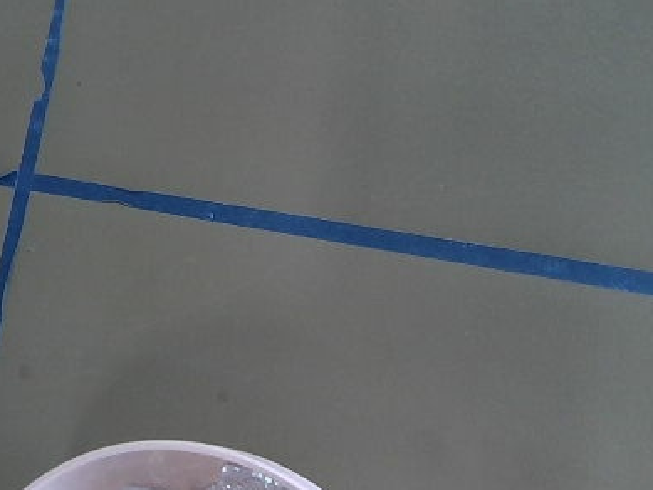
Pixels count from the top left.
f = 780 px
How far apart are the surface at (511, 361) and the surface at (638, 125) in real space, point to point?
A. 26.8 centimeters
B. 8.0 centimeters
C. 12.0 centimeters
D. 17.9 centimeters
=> C
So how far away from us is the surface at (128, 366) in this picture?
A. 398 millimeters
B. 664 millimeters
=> A
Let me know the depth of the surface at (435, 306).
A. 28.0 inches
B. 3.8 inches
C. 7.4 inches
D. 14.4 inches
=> D
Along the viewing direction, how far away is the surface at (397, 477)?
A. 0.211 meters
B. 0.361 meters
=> B
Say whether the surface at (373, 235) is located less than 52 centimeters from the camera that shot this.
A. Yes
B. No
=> A
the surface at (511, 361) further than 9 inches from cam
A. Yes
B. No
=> A
